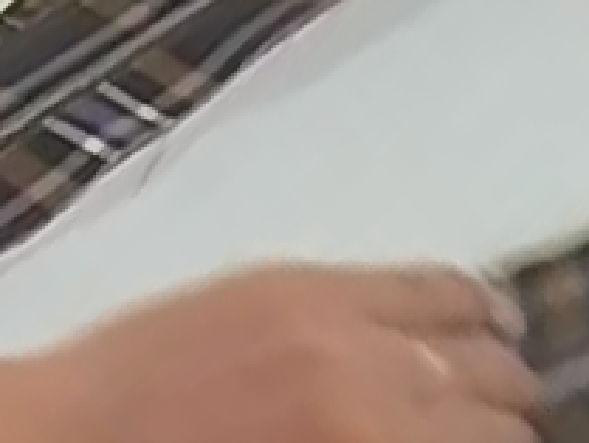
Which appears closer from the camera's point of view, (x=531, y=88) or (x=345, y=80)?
(x=345, y=80)

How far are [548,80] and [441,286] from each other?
31.8cm

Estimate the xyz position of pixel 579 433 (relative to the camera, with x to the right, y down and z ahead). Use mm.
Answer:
(69, 52, 411)

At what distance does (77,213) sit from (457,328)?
15.4 centimetres

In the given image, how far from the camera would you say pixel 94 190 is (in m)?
0.485

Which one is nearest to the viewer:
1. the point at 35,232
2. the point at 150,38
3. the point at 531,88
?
the point at 35,232

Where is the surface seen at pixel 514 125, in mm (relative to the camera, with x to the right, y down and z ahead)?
(87, -38, 668)

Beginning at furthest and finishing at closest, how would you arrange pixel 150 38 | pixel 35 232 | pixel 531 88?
pixel 531 88
pixel 150 38
pixel 35 232

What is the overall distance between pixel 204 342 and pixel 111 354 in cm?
2.0

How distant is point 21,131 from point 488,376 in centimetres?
18.8

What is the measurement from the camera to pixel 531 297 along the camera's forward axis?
0.401m

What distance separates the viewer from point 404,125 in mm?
614

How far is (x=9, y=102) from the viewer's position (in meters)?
0.505

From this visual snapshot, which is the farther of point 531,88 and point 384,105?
point 531,88

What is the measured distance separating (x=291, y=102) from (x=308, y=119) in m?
0.015

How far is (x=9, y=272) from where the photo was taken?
0.464 m

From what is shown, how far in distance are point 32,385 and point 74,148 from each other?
0.594 ft

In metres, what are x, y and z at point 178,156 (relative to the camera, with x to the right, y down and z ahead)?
(-0.035, -0.020, 0.505)

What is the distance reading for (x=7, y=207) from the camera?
0.473 m

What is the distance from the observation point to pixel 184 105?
0.518 m

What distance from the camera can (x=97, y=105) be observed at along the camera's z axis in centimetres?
50.3

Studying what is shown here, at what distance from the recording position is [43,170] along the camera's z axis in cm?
48.3

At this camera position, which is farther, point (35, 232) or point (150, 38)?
point (150, 38)
